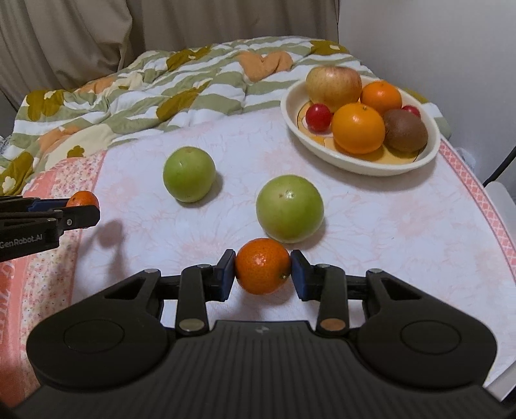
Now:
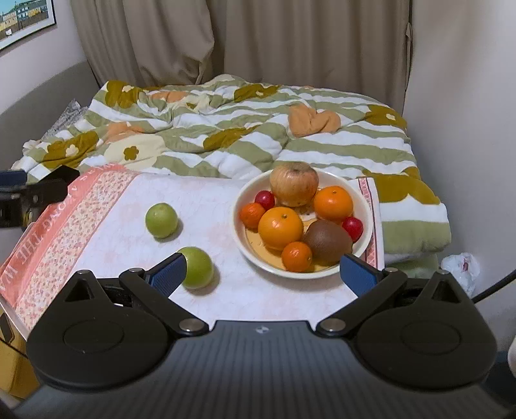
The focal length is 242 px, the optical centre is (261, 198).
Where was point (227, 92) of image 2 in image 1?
[158, 64]
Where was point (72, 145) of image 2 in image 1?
[6, 178]
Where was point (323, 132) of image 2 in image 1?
[278, 71]
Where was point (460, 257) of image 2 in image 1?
hidden
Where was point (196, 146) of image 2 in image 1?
[149, 120]
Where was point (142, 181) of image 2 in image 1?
[120, 151]
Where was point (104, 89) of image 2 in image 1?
[24, 104]
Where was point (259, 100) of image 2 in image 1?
[196, 62]
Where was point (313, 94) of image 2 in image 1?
[248, 44]
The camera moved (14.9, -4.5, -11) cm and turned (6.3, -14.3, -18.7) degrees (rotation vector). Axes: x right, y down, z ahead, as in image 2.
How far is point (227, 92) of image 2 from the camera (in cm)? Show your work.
Match in image 1: (158, 64)
Lens distortion: too large to triangulate
Estimated depth ≈ 113.2 cm
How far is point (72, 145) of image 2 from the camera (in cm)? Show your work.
Match in image 1: (6, 178)
Lens distortion: too large to triangulate
Estimated depth ≈ 89.3 cm
